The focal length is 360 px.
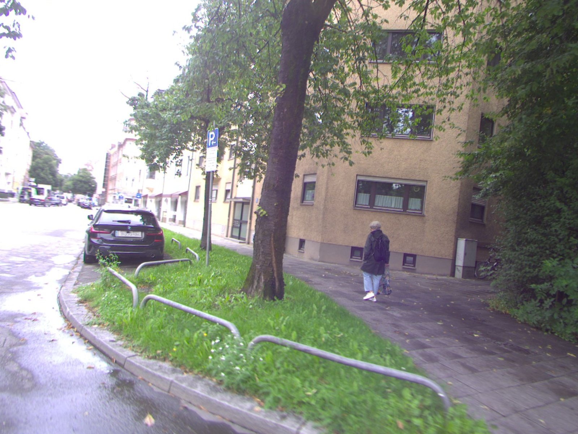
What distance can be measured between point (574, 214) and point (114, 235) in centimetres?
953

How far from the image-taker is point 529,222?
716 centimetres

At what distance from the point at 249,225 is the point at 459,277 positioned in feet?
37.2

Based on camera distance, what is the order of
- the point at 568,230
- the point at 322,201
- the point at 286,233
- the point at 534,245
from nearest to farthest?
1. the point at 286,233
2. the point at 568,230
3. the point at 534,245
4. the point at 322,201

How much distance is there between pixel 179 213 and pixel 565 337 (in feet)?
110

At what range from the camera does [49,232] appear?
631 inches

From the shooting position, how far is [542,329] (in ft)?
20.1

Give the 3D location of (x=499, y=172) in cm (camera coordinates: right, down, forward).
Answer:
(536, -110, 877)

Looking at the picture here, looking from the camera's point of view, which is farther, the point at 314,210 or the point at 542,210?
the point at 314,210

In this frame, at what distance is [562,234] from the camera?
6.35m

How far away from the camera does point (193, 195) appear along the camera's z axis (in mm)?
31418

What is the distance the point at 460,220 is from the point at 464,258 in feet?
4.47

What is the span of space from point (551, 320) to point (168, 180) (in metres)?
40.6

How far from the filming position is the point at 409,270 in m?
13.2

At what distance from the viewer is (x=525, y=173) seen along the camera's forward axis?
7.20 meters

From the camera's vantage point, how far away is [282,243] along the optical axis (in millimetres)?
5427

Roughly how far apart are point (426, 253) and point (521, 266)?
5740mm

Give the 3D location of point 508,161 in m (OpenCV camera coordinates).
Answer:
(5.07, -1.25, 7.96)

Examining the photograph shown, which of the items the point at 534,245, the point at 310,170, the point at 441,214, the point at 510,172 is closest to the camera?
the point at 534,245

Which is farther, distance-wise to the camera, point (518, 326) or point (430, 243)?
point (430, 243)

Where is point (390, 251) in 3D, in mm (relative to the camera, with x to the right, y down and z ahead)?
(2125, 700, 7339)

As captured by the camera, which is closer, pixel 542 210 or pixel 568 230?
pixel 568 230

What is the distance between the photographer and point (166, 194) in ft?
127
